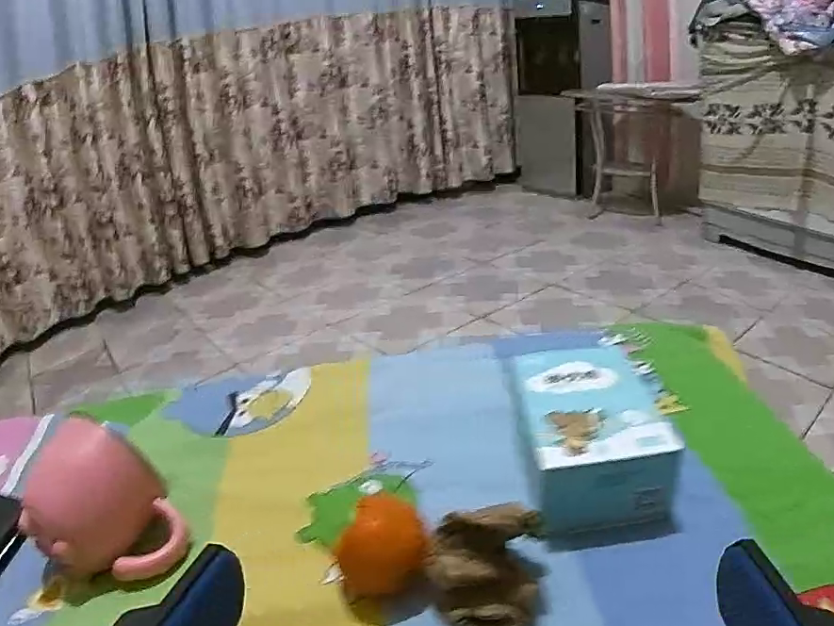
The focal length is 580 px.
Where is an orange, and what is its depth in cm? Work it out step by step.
Position in the image: (380, 532)
Edges: (343, 530), (420, 573)
Apparent size = sqrt((420 - 343)^2 + (573 - 530)^2) = 88 px
Physical size: about 4.0 cm
Depth = focal length * physical size / apparent size = 580 * 4.0 / 88 = 26.4 cm
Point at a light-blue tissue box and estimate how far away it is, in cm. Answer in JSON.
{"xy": [595, 441], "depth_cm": 28.4}
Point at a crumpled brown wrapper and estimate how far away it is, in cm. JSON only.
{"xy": [483, 577], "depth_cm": 24.7}
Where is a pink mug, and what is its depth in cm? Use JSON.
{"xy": [95, 493], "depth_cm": 25.6}
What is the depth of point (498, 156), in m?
2.906
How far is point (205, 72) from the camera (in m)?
1.850
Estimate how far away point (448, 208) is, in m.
2.662
